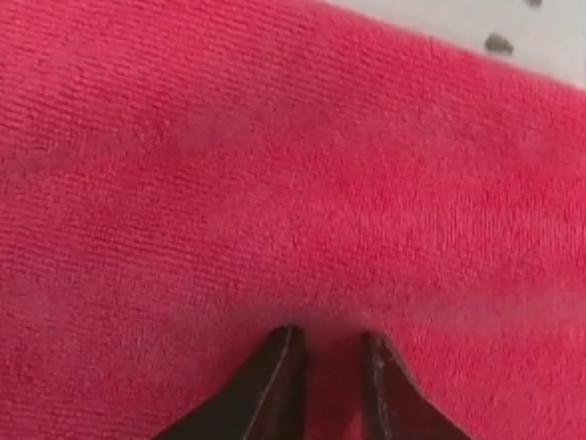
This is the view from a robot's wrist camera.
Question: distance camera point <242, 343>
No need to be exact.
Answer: Close to 149 millimeters.

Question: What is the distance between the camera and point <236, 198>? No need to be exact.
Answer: Approximately 145 millimeters.

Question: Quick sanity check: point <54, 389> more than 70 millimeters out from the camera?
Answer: yes

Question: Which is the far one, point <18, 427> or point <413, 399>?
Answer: It's point <18, 427>.

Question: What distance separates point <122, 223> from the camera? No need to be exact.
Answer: Looks like 144 millimeters.

